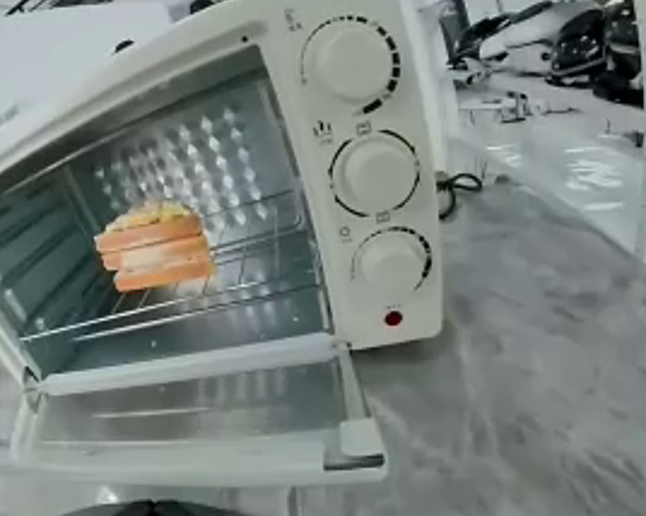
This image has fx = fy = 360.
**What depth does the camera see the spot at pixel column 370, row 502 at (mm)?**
The spot at pixel column 370, row 502 sits about 201 millimetres away.

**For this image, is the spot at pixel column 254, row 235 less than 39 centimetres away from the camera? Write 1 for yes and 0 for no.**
0

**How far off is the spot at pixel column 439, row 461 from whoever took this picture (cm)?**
Roughly 22.2 centimetres.

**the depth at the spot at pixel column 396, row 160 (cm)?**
Looks like 22.5 centimetres.

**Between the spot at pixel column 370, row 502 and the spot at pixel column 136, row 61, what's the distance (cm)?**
Straight line: 29.7 centimetres.

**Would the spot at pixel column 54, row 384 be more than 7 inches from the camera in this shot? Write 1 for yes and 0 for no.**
1

